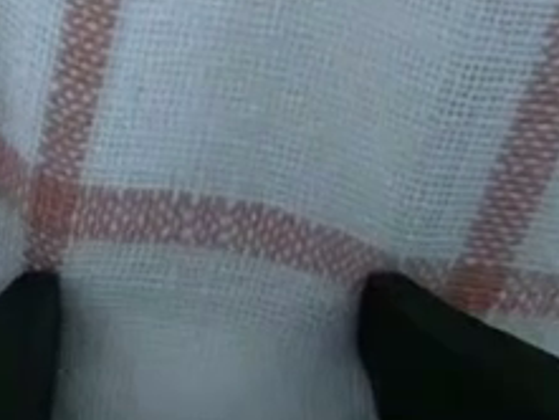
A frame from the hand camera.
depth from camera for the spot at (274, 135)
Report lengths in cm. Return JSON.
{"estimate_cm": 10.3}
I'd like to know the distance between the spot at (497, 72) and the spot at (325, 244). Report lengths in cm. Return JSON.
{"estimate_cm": 3.0}
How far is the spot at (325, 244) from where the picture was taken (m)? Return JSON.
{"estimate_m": 0.109}
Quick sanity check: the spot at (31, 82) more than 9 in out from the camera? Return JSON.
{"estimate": false}
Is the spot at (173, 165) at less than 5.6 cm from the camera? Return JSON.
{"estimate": false}
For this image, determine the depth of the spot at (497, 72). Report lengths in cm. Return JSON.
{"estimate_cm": 10.5}
